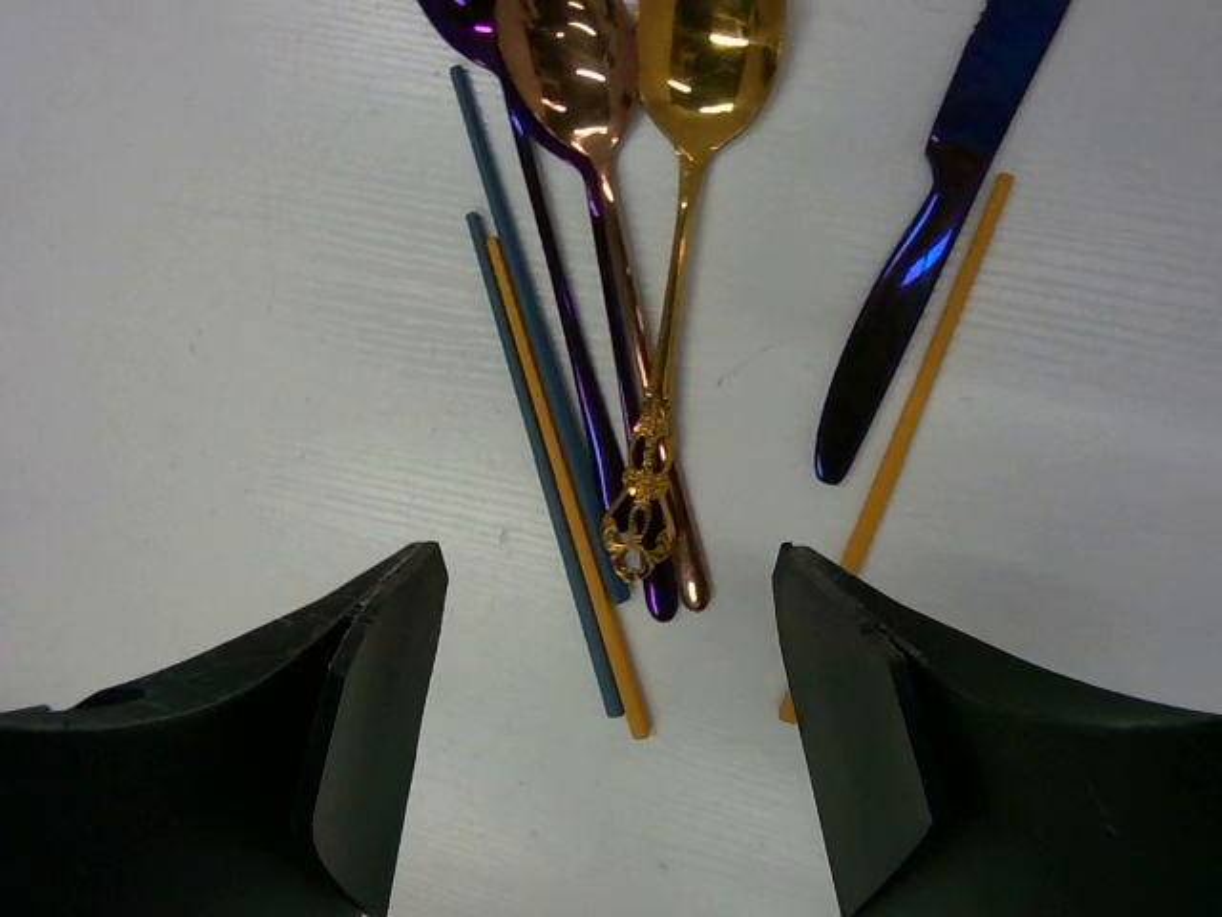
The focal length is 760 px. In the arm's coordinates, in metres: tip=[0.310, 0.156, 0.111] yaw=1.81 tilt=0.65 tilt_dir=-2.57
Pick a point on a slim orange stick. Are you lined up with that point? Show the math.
Slim orange stick: at (875, 505)
Going straight down, the gripper lands at: (688, 442)
Offset right in the picture ≈ 0.060 m
Offset up in the picture ≈ -0.018 m
Picture right, in the arm's axes = (cos(yaw), sin(yaw)) = (cos(1.81), sin(1.81)) = (-0.237, 0.972)
Picture up, in the arm's axes = (-sin(yaw), cos(yaw)) = (-0.972, -0.237)
Move = offset right * picture right + offset up * picture up = 0.060 * (-0.237, 0.972) + (-0.018) * (-0.972, -0.237) = (0.003, 0.063) m
Goal = tip + move = (0.310, 0.156) + (0.003, 0.063) = (0.313, 0.219) m
Length of the move = sqrt(0.003^2 + 0.063^2) = 0.063 m
Lined up (within 0.02 m)? 0.063 >= 0.02, so no
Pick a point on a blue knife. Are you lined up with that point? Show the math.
Blue knife: at (1012, 42)
Going straight down, the gripper lands at: (688, 442)
Offset right in the picture ≈ 0.086 m
Offset up in the picture ≈ 0.114 m
Picture right, in the arm's axes = (cos(yaw), sin(yaw)) = (cos(1.81), sin(1.81)) = (-0.237, 0.972)
Picture up, in the arm's axes = (-sin(yaw), cos(yaw)) = (-0.972, -0.237)
Move = offset right * picture right + offset up * picture up = 0.086 * (-0.237, 0.972) + 0.114 * (-0.972, -0.237) = (-0.131, 0.057) m
Goal = tip + move = (0.310, 0.156) + (-0.131, 0.057) = (0.179, 0.213) m
Length of the move = sqrt((-0.131)^2 + 0.057^2) = 0.143 m
Lined up (within 0.02 m)? 0.143 >= 0.02, so no
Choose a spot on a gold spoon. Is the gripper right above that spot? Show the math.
Gold spoon: at (711, 56)
Going straight down, the gripper lands at: (688, 442)
Offset right in the picture ≈ 0.008 m
Offset up in the picture ≈ 0.111 m
Picture right, in the arm's axes = (cos(yaw), sin(yaw)) = (cos(1.81), sin(1.81)) = (-0.237, 0.972)
Picture up, in the arm's axes = (-sin(yaw), cos(yaw)) = (-0.972, -0.237)
Move = offset right * picture right + offset up * picture up = 0.008 * (-0.237, 0.972) + 0.111 * (-0.972, -0.237) = (-0.110, -0.019) m
Goal = tip + move = (0.310, 0.156) + (-0.110, -0.019) = (0.200, 0.137) m
Length of the move = sqrt((-0.110)^2 + (-0.019)^2) = 0.112 m
Lined up (within 0.02 m)? 0.112 >= 0.02, so no
